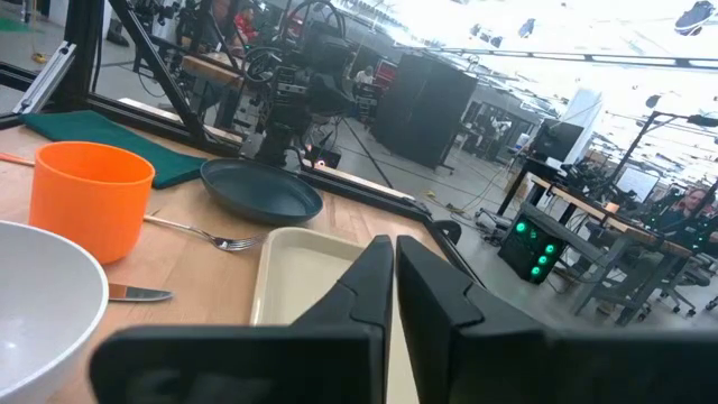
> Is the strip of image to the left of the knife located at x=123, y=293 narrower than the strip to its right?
yes
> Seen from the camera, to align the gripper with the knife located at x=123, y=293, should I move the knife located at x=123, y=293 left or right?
right
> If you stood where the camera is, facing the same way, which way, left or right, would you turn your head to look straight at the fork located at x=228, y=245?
left
